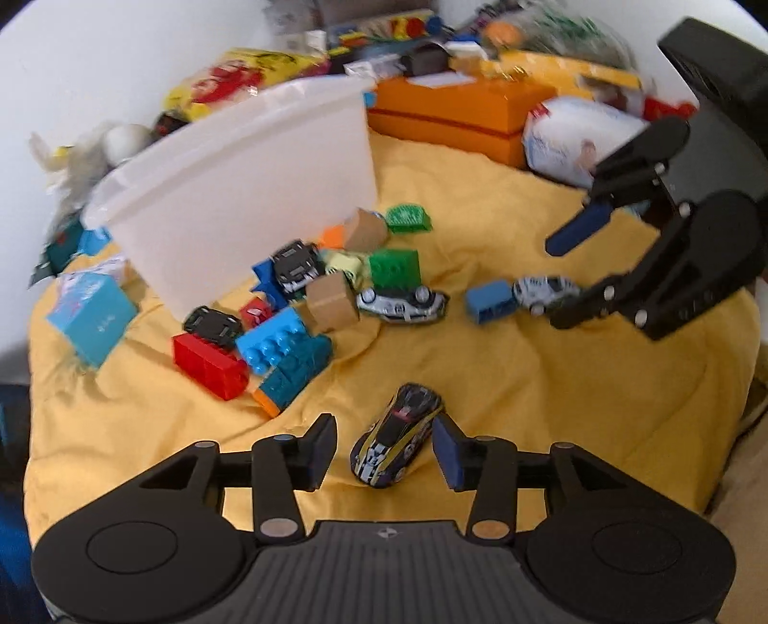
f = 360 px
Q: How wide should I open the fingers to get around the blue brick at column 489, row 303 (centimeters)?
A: approx. 3.4 centimeters
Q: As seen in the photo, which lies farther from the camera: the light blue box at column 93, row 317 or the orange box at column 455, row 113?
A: the orange box
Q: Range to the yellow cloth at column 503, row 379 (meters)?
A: approx. 0.204 meters
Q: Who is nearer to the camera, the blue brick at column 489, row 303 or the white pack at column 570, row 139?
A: the blue brick
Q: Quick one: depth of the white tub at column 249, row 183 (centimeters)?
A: approx. 25.6 centimeters
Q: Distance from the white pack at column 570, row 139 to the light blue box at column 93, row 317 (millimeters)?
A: approx. 542 millimeters
